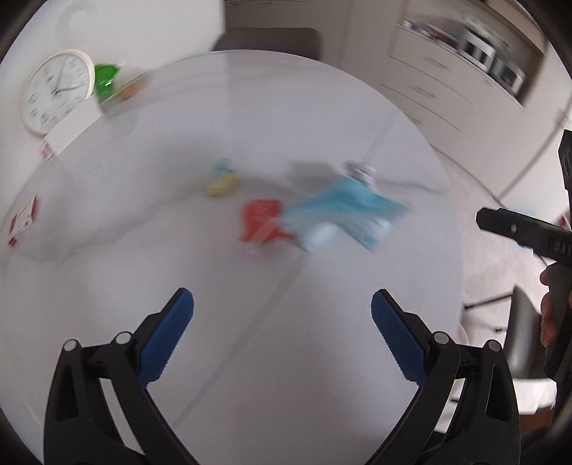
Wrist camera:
Q: Is the camera more than 100 millimetres away from the surface at (285, 287)? True or false?
A: True.
Q: the depth at the round white desk located at (143, 250)? Answer in mm.
A: Approx. 247 millimetres.
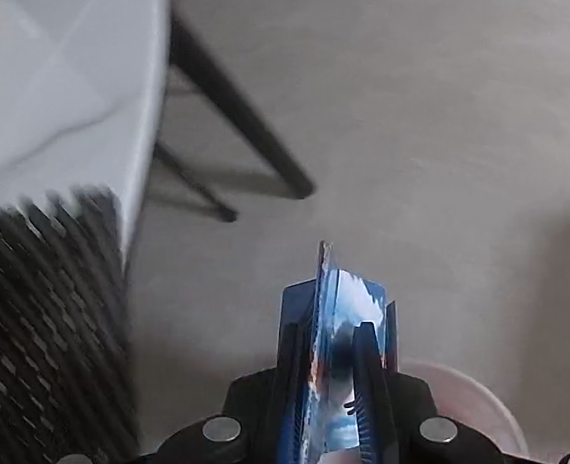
Q: Is the camera more than 2600 millimetres away from the surface at (307, 272)? True or false?
A: False.
Q: the depth at the surface at (241, 36)? Answer in mm.
A: Approx. 1497 millimetres.
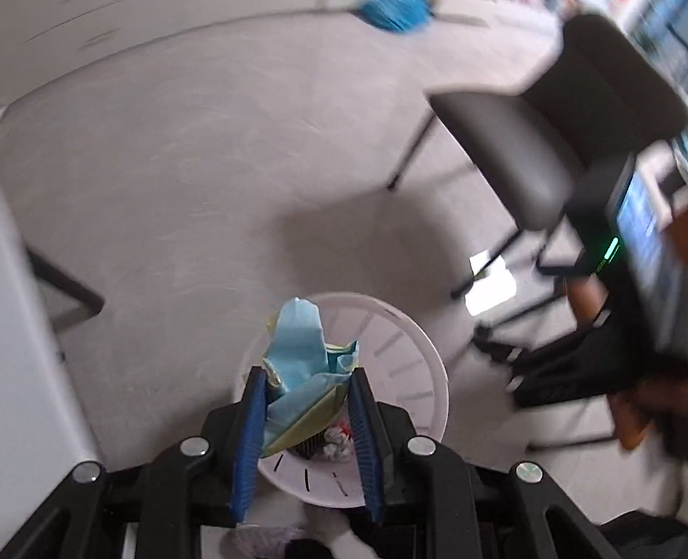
Q: Is the camera more than 230 millimetres away from the white slotted trash bin located at (415, 366)? True or false?
A: True.
Q: the depth at the surface at (513, 296)? Answer in mm.
A: Approx. 1138 millimetres.
